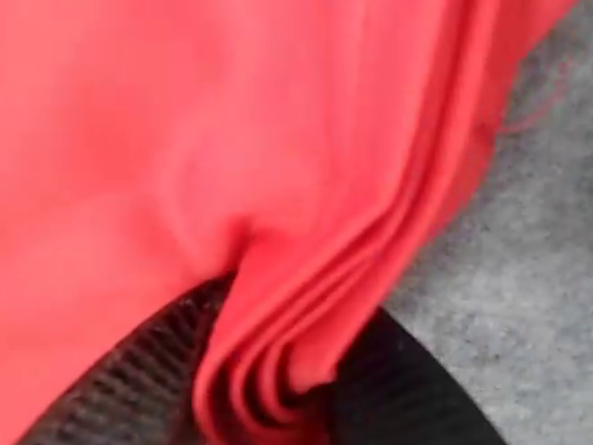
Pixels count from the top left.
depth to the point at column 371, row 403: 0.094 m
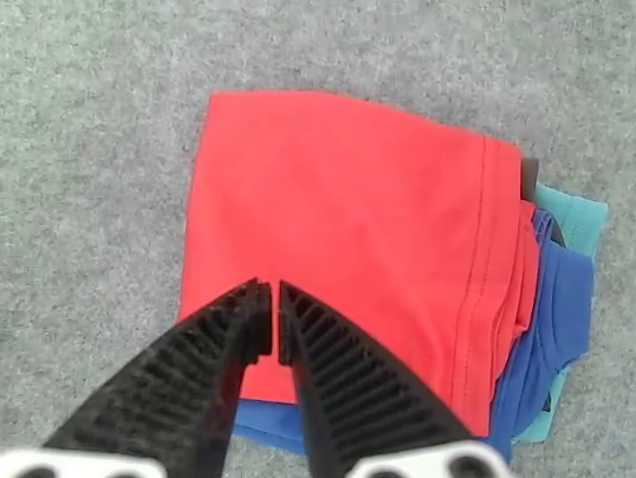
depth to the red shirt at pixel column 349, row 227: 0.259 m
